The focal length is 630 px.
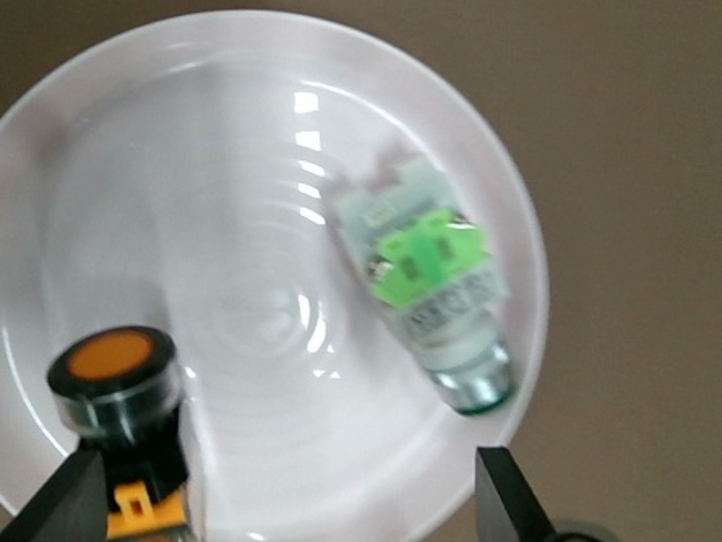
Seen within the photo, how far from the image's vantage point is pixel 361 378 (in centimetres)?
21.9

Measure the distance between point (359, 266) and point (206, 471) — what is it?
0.091 meters

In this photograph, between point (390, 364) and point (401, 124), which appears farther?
point (390, 364)

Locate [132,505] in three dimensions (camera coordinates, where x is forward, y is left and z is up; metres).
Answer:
(0.180, 0.065, -0.067)

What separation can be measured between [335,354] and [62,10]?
0.447 feet

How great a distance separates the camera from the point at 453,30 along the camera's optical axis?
0.198 meters

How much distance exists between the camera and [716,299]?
244 mm

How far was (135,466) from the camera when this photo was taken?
0.175 metres

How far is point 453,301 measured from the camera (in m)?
0.189

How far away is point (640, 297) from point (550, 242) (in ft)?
0.142

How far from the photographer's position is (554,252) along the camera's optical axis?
0.225 metres

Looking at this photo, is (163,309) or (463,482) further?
(463,482)

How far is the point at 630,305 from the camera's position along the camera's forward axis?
0.237 m

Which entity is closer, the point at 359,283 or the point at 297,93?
the point at 297,93

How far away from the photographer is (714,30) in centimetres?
21.7

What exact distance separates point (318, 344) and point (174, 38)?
0.351ft

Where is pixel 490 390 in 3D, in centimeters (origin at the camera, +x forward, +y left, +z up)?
(20.2, -4.0, -3.7)
